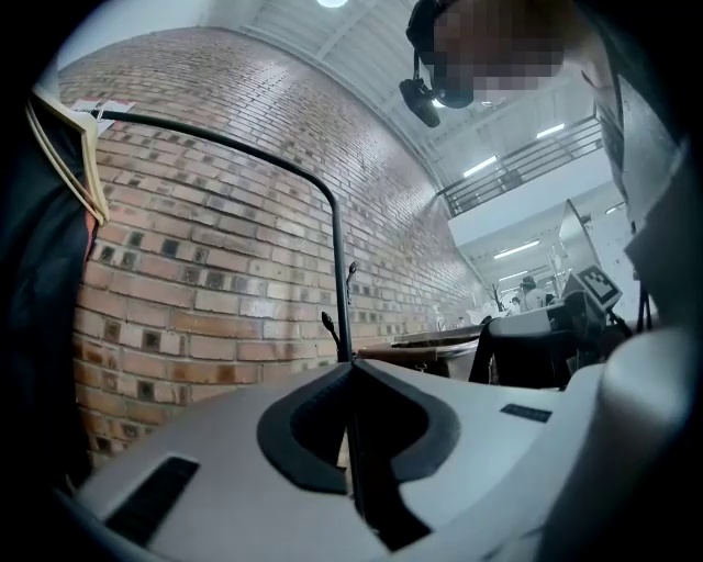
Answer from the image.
[request] Now find how far the surface at x=437, y=238 is from the surface at x=341, y=273. [mm]
[reply] Around 2110 millimeters.
[request] Range to the surface at x=437, y=238, in mm?
[reply] About 2060 millimeters from the camera.
[request] Depth reading at the surface at x=401, y=193, in mm?
[reply] About 1600 millimeters.
[request] Work out how far the surface at x=210, y=215 is from the camera's viewpoint. [mm]
[reply] It's roughly 400 millimeters from the lens.
